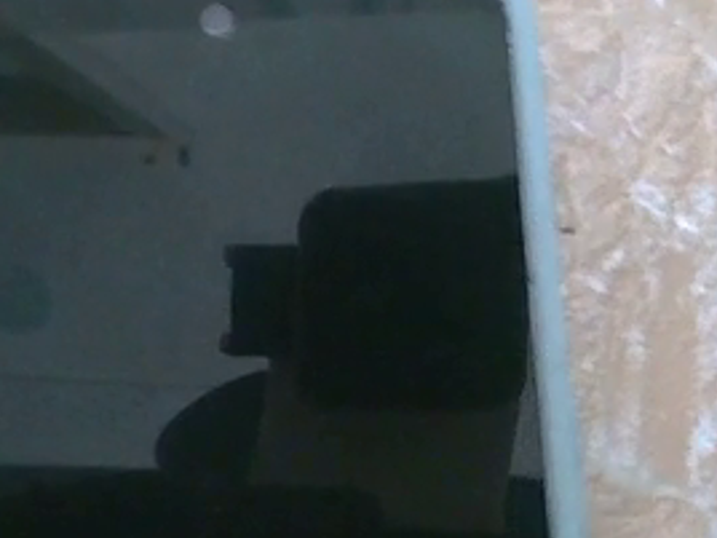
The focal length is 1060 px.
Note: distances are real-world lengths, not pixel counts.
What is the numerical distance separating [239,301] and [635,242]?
4.1cm

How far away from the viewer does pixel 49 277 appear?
10.9cm

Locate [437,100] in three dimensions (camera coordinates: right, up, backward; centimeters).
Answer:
(0.8, 1.7, -11.0)

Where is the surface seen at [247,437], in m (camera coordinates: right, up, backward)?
(-0.011, -0.017, -0.107)

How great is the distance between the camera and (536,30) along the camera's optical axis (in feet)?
0.367

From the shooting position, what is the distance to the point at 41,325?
0.357ft

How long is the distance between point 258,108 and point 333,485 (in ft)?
0.130

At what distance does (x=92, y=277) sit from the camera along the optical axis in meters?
0.109

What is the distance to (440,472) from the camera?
107mm

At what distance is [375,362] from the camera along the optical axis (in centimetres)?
10.8

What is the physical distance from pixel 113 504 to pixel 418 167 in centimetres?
4.7

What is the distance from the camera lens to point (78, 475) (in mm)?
107

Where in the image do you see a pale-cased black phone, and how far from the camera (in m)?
(188, 413), 0.107 m

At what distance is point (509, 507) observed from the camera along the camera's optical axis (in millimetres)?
108
